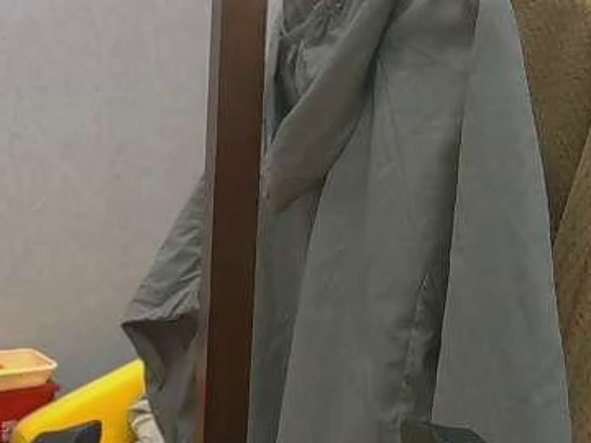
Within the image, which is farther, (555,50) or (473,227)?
(555,50)

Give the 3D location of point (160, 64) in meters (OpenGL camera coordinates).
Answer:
(-0.458, 0.525, -2.202)

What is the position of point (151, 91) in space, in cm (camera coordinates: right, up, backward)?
(-48.3, 43.5, -218.4)

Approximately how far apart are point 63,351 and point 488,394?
1.904 metres

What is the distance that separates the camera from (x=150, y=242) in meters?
2.167

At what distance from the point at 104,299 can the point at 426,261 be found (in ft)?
6.130

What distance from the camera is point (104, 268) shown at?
2.078m

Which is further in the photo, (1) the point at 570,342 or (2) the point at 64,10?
(2) the point at 64,10

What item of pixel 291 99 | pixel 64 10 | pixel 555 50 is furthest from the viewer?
pixel 64 10

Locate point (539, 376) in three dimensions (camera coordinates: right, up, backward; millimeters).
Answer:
(106, -69, -292)

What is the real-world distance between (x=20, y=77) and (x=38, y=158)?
0.781 ft

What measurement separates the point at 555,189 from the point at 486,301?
0.313 feet

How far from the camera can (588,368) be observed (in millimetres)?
331

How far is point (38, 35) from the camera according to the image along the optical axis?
6.287 feet

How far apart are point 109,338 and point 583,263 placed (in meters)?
1.933

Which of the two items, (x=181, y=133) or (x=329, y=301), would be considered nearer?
(x=329, y=301)

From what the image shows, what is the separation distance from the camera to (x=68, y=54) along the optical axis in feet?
6.502

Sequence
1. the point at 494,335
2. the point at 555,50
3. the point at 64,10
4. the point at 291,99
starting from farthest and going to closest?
the point at 64,10 > the point at 291,99 > the point at 555,50 > the point at 494,335

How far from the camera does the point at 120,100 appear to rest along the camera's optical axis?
2104 mm

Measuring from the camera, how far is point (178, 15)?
224.3 centimetres

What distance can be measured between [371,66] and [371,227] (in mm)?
102

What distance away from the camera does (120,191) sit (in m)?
2.112

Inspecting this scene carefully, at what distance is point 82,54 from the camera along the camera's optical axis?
6.601 feet
